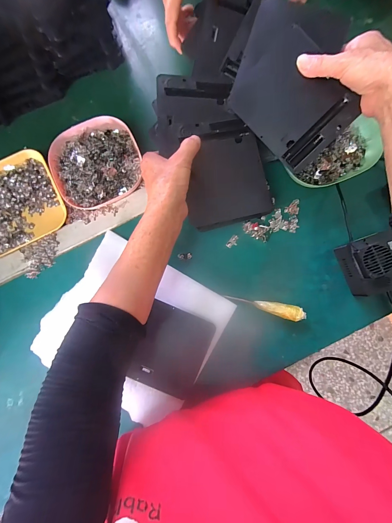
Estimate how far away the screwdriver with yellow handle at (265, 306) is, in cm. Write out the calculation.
Edge pixels: (223, 297), (306, 315)
True span ≈ 12.3 cm
Apparent span = √((306 − 223)² + (315 − 297)²) = 85 px
Focal length ≈ 240 px
Distance = focal length × true span / apparent span = 240 × 12.3 / 85 = 34.7 cm
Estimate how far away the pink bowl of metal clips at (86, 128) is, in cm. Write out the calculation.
Edge pixels: (53, 181), (138, 145)
True span ≈ 14.4 cm
Apparent span = √((138 − 53)² + (181 − 145)²) = 92 px
Distance = focal length × true span / apparent span = 240 × 14.4 / 92 = 37.6 cm
